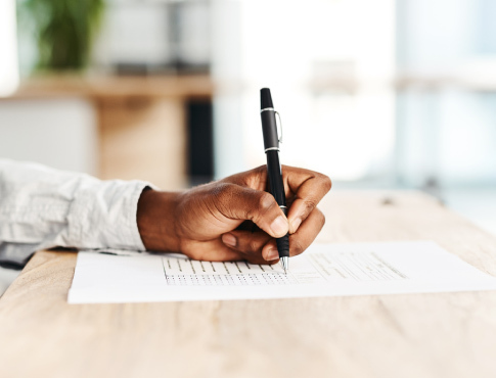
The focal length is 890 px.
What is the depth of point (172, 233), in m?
0.673
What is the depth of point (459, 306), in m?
0.540
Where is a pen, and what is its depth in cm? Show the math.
Location: (274, 166)
Opposite edges: (264, 88), (286, 270)
Size in the image = √((286 - 264)² + (270 - 88)²) = 183 px
Physical size ≈ 13.8 cm
Distance = focal length · physical size / size in the image = 890 · 13.8 / 183 = 67.1 cm
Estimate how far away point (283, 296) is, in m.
0.557
